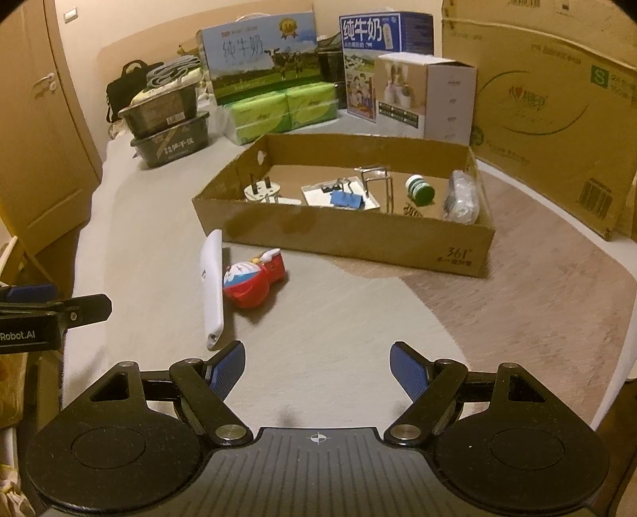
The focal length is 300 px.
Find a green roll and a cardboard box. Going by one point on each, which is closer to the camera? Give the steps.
Green roll: pixel (419, 190), depth ≈ 36.4 cm
Cardboard box: pixel (350, 239), depth ≈ 30.3 cm
Compare the depths: 30.3 < 36.4
Closer to the camera: cardboard box
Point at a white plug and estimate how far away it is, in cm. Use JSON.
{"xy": [261, 191], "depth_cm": 40.4}
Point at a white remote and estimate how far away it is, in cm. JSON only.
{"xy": [211, 288], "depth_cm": 27.6}
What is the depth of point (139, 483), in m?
0.036
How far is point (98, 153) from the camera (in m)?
1.324
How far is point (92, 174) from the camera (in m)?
1.364
